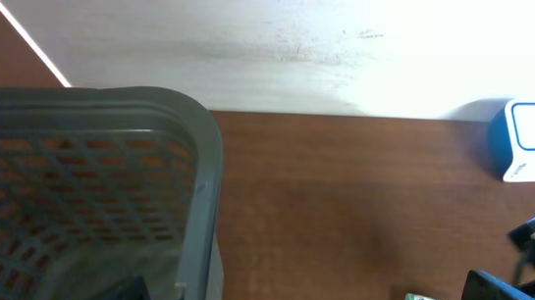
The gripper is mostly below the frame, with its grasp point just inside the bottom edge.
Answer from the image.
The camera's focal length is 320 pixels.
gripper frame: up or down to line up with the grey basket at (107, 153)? down
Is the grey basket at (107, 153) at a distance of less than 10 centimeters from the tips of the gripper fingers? no
